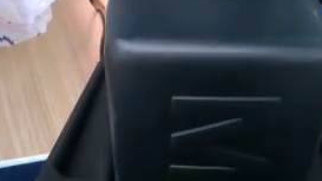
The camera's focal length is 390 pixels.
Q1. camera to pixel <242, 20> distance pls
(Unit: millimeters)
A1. I'd say 60 mm.

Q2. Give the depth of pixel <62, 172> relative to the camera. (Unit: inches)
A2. Looks like 3.1 in.

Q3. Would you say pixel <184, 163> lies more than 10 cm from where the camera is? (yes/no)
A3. No.

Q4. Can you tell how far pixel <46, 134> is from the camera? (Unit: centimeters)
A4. It's 26.8 cm away.

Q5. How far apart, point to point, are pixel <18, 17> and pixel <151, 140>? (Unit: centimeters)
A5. About 21.4 cm.

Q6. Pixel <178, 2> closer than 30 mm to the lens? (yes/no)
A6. No.

